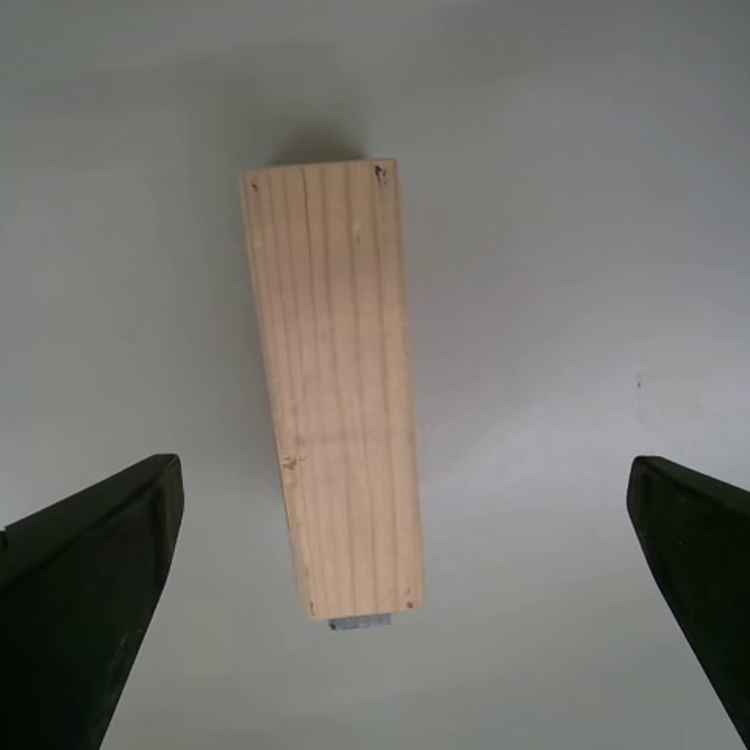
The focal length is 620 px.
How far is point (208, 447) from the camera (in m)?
0.221
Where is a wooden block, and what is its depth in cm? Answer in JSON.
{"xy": [322, 222], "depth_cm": 13.8}
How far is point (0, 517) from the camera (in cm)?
22.7
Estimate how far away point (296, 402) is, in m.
0.152
